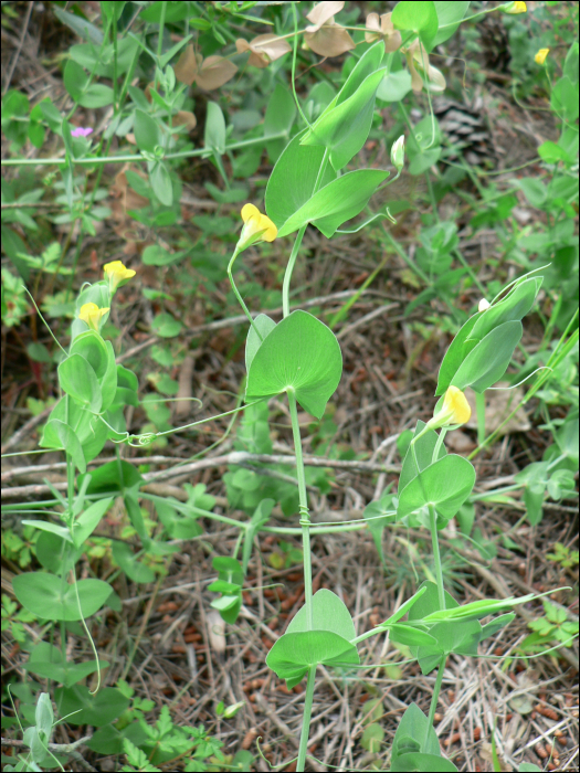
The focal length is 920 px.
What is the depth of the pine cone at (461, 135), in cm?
60.5
